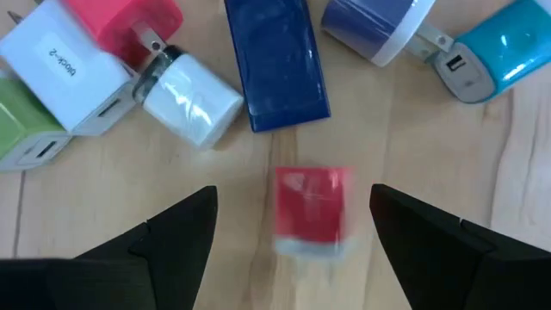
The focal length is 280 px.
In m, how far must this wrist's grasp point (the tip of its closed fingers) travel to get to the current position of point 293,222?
0.009

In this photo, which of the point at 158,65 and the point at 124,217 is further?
the point at 124,217

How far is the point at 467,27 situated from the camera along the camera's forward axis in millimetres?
132

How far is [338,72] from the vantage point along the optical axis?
13.5 cm

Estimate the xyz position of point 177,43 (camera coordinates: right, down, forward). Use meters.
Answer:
(-0.047, -0.054, 0.137)

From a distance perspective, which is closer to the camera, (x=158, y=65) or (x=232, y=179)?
(x=158, y=65)

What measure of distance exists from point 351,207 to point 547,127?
0.100 m

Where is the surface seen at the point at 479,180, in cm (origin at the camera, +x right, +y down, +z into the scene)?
(9.9, 1.3, 13.3)

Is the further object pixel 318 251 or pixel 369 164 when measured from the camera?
pixel 369 164

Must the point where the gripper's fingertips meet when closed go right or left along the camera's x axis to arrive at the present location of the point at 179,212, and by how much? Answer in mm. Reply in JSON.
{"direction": "left", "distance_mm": 38}

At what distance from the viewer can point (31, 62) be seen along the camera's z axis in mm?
114

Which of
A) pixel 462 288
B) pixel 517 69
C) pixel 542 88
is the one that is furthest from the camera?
pixel 542 88

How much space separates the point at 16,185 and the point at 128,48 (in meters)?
0.094

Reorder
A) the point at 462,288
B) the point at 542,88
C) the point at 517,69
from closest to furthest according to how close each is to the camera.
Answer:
the point at 462,288 < the point at 517,69 < the point at 542,88

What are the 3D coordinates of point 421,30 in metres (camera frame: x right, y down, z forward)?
(0.059, -0.049, 0.111)

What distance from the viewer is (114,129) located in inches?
5.43

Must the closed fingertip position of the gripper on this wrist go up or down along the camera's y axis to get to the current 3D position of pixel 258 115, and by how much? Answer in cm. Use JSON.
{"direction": "up", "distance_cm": 3.4}

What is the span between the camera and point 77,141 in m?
0.138

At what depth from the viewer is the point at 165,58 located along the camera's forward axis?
106 mm

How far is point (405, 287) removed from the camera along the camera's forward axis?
0.086m

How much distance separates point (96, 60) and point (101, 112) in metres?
0.021

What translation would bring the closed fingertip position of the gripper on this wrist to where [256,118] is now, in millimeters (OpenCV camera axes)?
(-18, -33, 9)

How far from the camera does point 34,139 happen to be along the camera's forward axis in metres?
0.116

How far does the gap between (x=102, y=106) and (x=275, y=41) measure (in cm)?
7.8

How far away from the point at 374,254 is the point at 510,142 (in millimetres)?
85

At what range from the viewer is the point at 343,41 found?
0.413 feet

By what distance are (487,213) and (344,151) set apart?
0.246 feet
